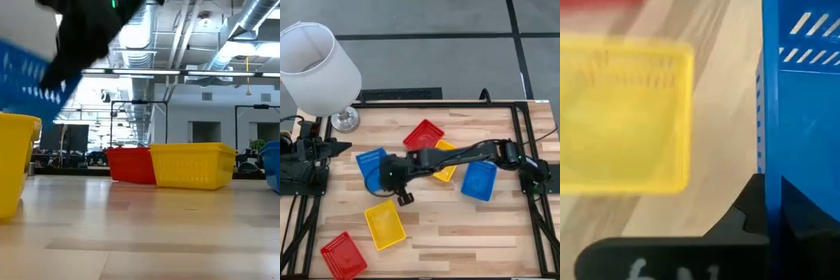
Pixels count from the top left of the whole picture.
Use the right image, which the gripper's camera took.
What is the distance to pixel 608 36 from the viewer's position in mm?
265

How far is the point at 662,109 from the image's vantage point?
244 mm

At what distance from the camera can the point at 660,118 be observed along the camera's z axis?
24.1cm

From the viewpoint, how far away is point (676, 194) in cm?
22.2

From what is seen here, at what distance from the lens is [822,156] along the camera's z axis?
0.157 metres

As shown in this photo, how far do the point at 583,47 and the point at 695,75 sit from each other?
11.2 cm

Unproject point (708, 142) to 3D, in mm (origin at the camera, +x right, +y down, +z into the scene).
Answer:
(8, 2, 236)

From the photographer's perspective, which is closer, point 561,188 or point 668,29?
point 561,188

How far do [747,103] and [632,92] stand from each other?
111mm

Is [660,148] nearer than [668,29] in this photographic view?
Yes

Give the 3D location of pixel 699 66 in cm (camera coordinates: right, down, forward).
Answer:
(0.0, -7.4, 25.8)

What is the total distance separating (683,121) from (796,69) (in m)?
0.116

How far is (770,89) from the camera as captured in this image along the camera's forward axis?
0.255ft

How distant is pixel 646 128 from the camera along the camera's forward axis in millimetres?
238

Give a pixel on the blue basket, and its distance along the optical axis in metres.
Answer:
(771, 187), 0.074 metres

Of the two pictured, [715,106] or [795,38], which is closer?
[795,38]

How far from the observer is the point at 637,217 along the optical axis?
0.708 ft

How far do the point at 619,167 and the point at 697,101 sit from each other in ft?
0.305
